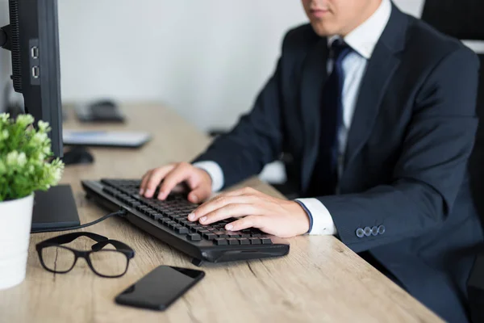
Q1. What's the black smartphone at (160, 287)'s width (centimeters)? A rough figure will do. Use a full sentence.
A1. The black smartphone at (160, 287) has a width of 5 cm.

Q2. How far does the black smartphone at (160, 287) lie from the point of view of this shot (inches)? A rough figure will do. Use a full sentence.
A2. The camera is separated from the black smartphone at (160, 287) by 50 in.

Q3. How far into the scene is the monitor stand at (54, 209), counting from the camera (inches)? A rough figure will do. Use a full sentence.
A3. The estimated depth of the monitor stand at (54, 209) from the camera is 60 in.

